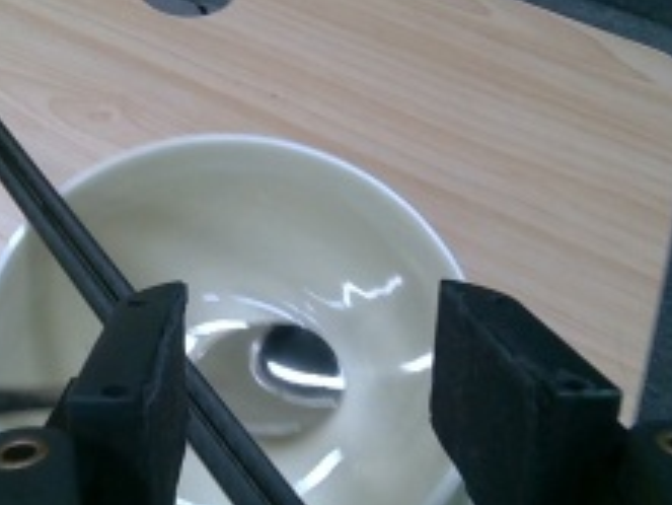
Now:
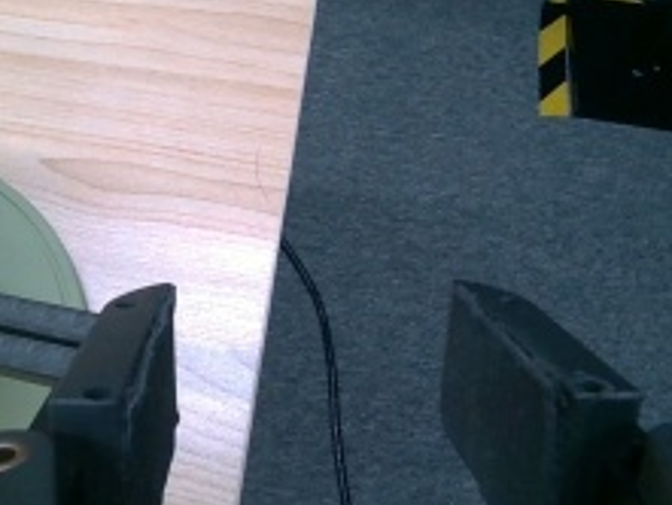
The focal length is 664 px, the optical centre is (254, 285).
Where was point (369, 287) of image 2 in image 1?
hidden
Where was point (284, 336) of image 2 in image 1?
hidden
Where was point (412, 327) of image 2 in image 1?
hidden
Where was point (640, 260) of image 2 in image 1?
out of view
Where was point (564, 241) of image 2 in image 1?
out of view
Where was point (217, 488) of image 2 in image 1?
out of view
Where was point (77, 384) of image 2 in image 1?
on the gripper
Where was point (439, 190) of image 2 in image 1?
hidden
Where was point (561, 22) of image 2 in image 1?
out of view
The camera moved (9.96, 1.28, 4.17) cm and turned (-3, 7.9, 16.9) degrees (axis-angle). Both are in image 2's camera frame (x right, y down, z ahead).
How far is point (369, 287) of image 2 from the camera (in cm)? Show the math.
Match in image 1: hidden, so can't triangulate
Depth ≈ 96.8 cm
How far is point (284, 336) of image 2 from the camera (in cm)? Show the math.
Match in image 1: hidden, so can't triangulate
Depth ≈ 93.1 cm
